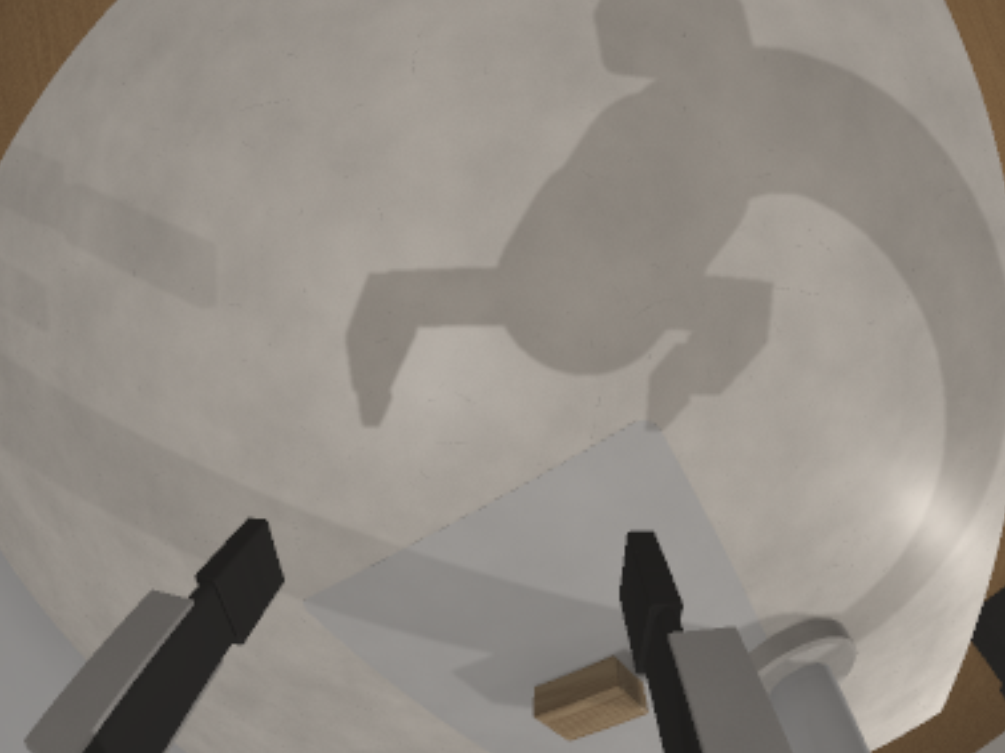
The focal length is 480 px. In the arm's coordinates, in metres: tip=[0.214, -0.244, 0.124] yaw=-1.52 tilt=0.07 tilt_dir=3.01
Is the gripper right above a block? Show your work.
Block: at (591, 701)
Where the gripper would land: (470, 450)
Offset right in the image ≈ 0.062 m
Offset up in the image ≈ -0.148 m
Image right, in the arm's axes = (cos(yaw), sin(yaw)) = (cos(-1.52), sin(-1.52)) = (0.051, -0.999)
Image up, in the arm's axes = (-sin(yaw), cos(yaw)) = (0.999, 0.051)
Move = offset right · image right + offset up · image up = 0.062 · (0.051, -0.999) + (-0.148) · (0.999, 0.051) = (-0.145, -0.069) m
Goal = tip + move = (0.214, -0.244) + (-0.145, -0.069) = (0.069, -0.313) m
Length of the move = √((-0.145)² + (-0.069)²) = 0.161 m
Lined up (within 0.02 m)? 0.161 ≥ 0.02, so no
